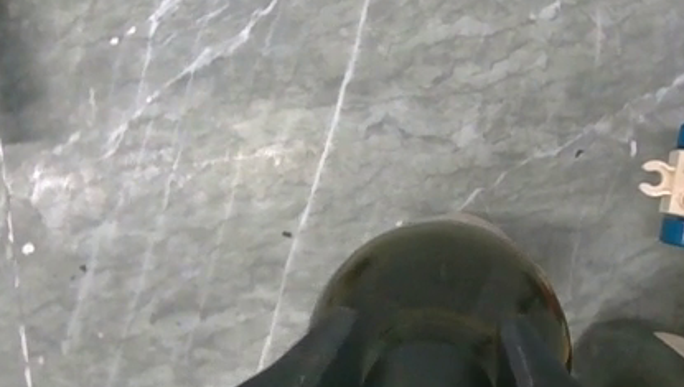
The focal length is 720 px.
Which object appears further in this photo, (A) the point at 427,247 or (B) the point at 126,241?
(B) the point at 126,241

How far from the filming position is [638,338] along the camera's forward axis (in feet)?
1.01

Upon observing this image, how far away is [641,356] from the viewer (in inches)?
10.95

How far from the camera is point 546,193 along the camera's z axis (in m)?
0.37

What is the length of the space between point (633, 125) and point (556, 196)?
0.181 ft

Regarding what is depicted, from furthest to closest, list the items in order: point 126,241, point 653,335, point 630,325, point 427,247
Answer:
point 126,241, point 630,325, point 653,335, point 427,247

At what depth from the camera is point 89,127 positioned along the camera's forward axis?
411 mm

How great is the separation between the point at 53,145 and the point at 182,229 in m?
0.08

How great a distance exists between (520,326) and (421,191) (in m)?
0.26

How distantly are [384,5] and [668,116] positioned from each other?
0.525 ft

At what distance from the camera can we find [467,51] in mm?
375

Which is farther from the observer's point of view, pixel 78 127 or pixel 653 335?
pixel 78 127

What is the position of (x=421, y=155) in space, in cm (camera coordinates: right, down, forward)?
(4.3, -2.0, 37.9)

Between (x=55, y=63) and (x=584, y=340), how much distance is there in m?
0.32

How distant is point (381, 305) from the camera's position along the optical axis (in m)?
0.16

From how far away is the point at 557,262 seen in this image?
14.43 inches

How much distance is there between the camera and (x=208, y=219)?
1.311ft

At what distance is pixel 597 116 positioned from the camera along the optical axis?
0.36 metres

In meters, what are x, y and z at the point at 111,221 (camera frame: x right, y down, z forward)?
(-0.122, 0.016, 0.409)

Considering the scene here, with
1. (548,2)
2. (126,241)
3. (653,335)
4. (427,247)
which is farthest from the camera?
(126,241)

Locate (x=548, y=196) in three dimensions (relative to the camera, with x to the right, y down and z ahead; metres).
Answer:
(0.109, 0.002, 0.368)

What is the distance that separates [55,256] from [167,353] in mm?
80

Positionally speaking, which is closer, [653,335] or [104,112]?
[653,335]
